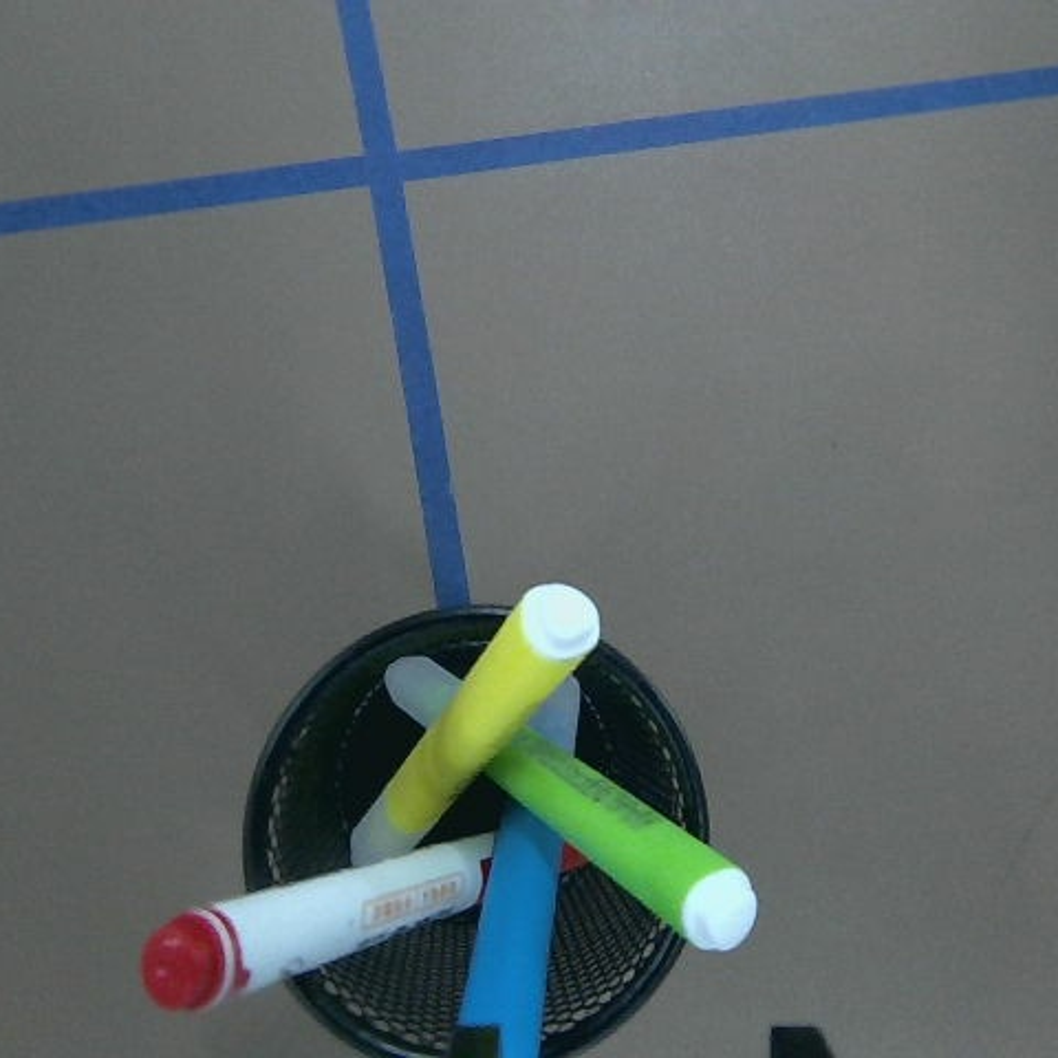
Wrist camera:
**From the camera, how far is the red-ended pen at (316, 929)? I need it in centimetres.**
19.1 cm.

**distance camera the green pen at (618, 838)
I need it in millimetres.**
195 mm.

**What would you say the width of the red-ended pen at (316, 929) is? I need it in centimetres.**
1.6 cm.

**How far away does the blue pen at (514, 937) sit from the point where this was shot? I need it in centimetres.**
19.6 cm.

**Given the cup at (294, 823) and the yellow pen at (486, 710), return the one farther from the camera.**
The cup.

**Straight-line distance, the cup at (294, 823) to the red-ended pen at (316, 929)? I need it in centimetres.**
5.8 cm.

